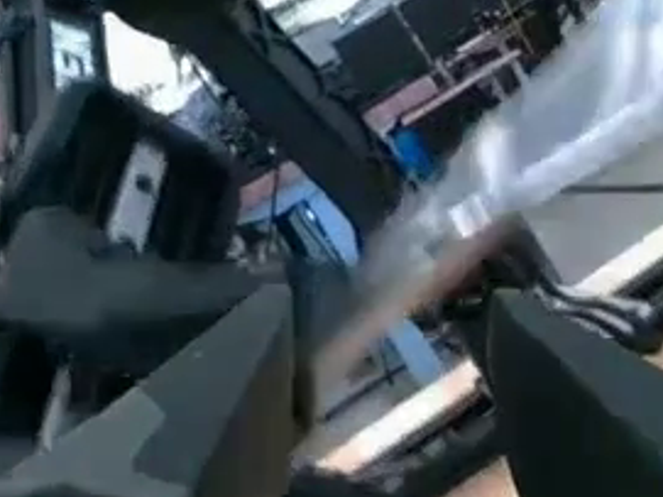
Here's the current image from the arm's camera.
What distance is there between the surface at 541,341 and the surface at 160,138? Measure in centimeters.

16.4 centimeters

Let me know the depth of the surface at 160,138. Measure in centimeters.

22.9 centimeters

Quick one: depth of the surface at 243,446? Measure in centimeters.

7.2 centimeters

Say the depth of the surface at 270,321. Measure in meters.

0.092 meters

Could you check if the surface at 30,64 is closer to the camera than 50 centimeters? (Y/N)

Y

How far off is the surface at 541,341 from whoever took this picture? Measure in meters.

0.088 meters

